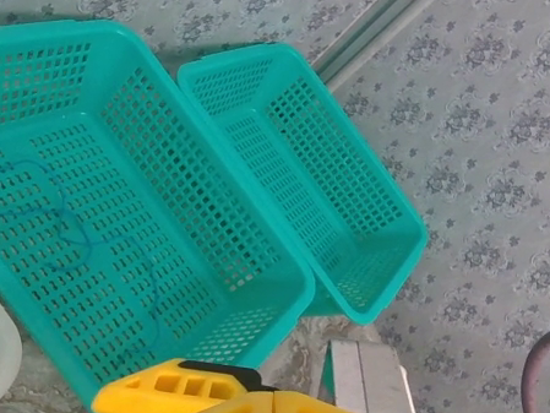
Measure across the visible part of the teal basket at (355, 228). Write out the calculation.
Actual span ~ 36.3 cm
Edges: (243, 49), (386, 306)
Span in pixels = sqrt((386 - 243)**2 + (306 - 49)**2) = 294 px
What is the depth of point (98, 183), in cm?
51.2
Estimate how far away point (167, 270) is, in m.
0.518
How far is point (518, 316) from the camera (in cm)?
62.1
